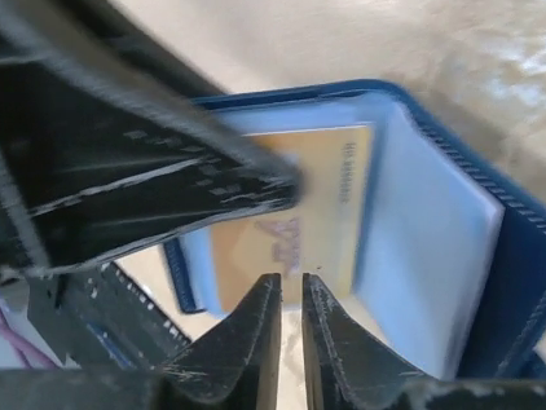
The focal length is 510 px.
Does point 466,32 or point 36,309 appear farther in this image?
point 36,309

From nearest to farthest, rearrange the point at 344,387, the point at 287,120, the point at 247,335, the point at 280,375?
the point at 344,387
the point at 247,335
the point at 287,120
the point at 280,375

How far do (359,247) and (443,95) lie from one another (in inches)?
2.52

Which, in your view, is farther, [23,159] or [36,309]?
[36,309]

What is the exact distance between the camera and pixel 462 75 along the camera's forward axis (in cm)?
18.0

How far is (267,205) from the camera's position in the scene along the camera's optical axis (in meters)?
0.161

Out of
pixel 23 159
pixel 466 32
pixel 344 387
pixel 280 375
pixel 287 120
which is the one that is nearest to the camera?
pixel 344 387

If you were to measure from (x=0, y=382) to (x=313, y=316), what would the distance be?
79 mm

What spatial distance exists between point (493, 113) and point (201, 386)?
0.485ft

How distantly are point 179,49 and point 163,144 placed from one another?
0.151 metres

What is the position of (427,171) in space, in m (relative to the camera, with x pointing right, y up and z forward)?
(0.043, 0.009, 0.141)

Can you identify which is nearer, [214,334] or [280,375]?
[214,334]

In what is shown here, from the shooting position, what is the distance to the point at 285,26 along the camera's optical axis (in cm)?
22.7

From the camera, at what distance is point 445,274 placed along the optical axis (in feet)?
0.450

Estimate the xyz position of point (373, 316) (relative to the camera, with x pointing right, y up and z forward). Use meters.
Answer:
(0.037, -0.041, 0.187)

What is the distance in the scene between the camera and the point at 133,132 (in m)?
0.136

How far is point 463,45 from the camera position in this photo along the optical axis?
0.585 ft

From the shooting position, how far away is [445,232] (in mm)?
135

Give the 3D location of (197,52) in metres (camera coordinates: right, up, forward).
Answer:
(-0.039, 0.078, 0.266)

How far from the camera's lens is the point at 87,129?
131 mm

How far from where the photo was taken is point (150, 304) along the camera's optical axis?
0.333 m

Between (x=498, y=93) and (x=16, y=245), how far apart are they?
0.517 feet

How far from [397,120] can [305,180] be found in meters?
0.034
